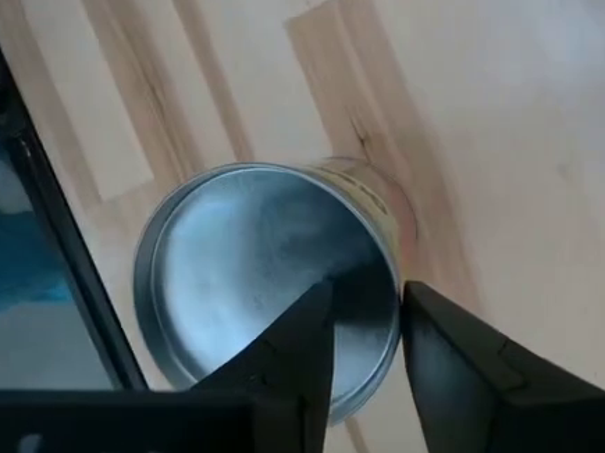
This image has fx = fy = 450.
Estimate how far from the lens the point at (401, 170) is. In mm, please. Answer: approximately 189 millimetres
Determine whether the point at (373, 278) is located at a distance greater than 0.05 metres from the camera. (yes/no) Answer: yes
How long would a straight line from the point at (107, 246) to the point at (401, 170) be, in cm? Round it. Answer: approximately 15 centimetres
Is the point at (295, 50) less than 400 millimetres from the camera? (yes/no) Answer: yes
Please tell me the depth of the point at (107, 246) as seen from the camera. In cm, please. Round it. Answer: approximately 24 centimetres
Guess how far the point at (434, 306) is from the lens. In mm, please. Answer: approximately 88 millimetres
